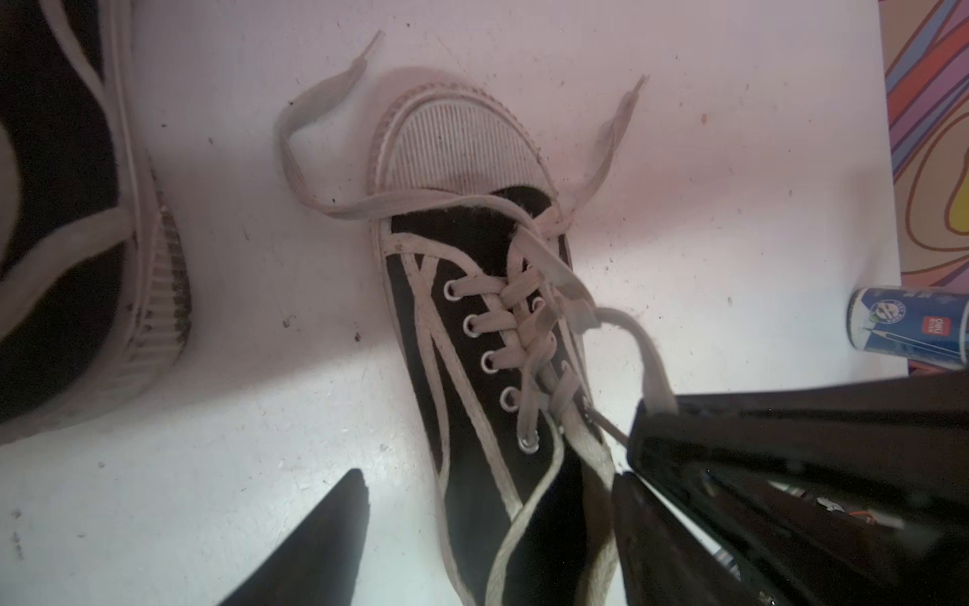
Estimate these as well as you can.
Question: What distance is the black canvas shoe at pixel (96, 304) from the robot's fingertips?
Answer: Something like 11.2 cm.

